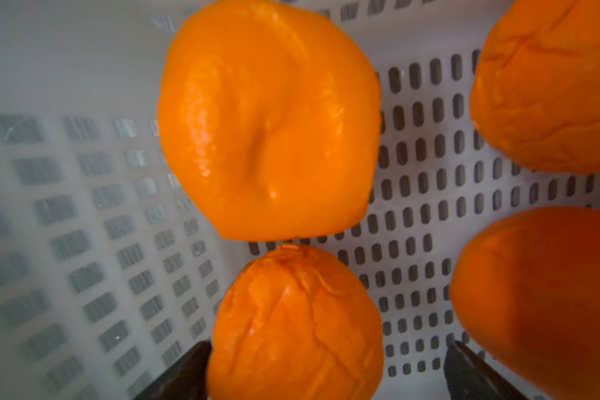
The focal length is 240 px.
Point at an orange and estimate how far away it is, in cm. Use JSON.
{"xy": [270, 102], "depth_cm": 6.2}
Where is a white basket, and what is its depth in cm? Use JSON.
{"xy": [409, 238], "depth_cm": 13.9}
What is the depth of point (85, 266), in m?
0.077
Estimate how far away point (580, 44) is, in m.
0.065
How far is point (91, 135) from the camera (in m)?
0.080
